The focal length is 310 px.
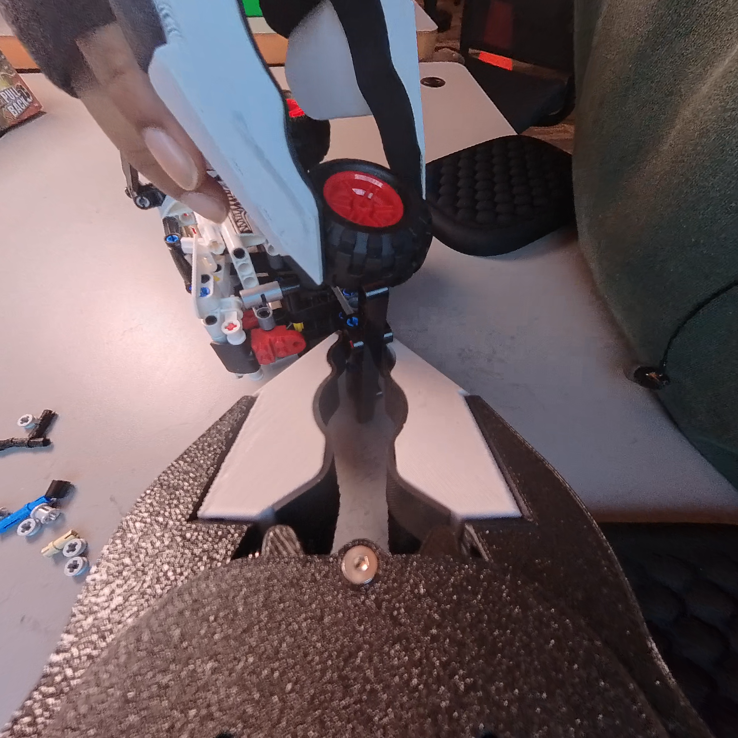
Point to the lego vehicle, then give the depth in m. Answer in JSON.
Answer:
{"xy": [247, 275], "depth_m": 0.139}

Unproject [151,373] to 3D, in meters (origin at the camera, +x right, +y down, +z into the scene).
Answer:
(-0.138, 0.003, 0.196)

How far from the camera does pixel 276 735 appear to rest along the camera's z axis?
0.036 meters

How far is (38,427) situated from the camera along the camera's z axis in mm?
172

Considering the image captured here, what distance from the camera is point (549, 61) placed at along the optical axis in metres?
1.039

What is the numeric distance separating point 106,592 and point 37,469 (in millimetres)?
176

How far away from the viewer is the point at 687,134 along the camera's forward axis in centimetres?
13.3

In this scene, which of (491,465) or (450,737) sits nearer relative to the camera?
(450,737)

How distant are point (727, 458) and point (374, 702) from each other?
0.737 feet

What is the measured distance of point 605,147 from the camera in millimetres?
179

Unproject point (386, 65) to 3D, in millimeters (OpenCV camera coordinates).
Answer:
(6, -100, 102)

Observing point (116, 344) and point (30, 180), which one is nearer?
point (116, 344)

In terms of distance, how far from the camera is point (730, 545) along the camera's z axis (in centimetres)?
13.7

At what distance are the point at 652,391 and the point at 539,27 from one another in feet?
4.554

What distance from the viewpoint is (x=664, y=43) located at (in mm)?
138

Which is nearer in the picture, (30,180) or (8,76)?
(30,180)

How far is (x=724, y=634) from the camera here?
120 mm

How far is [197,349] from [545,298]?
0.252 metres
